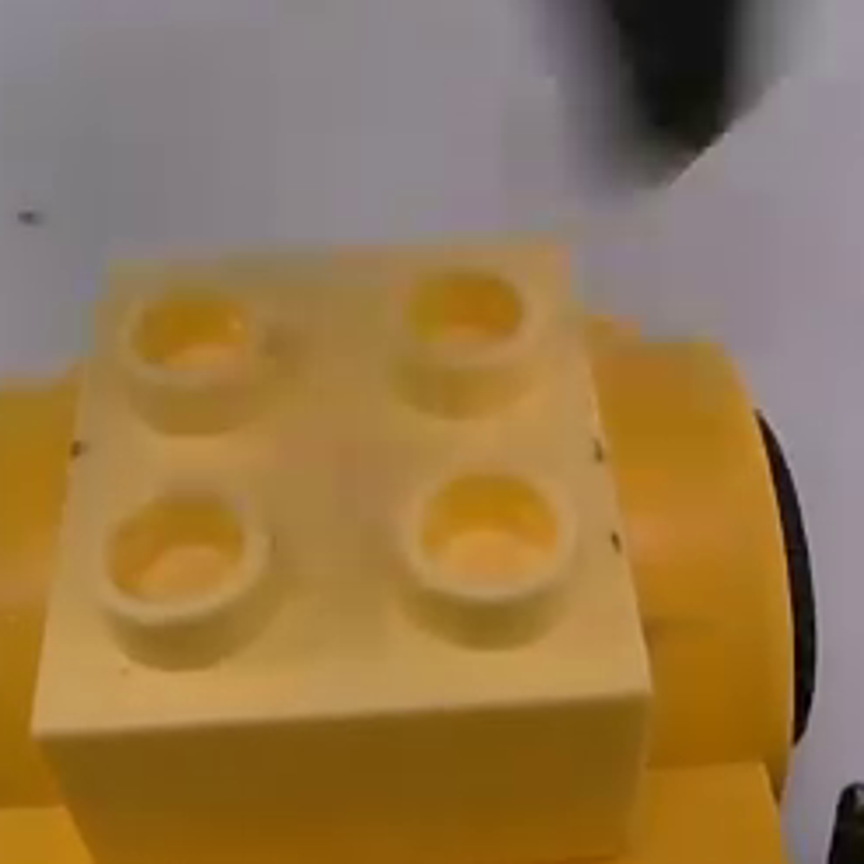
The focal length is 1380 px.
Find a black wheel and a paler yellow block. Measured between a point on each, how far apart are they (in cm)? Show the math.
Black wheel: pixel (795, 547), depth ≈ 9.2 cm
Paler yellow block: pixel (344, 645), depth ≈ 7.2 cm
Gap across the image ≈ 3.0 cm
Depth gap = 9.2 - 7.2 = 2.0 cm
Straight-line distance = √(gap across the image² + depth gap²) = √(3.0² + 2.0²) = 3.6 cm
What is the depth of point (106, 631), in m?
0.073
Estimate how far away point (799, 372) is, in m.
0.135
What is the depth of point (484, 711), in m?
0.070
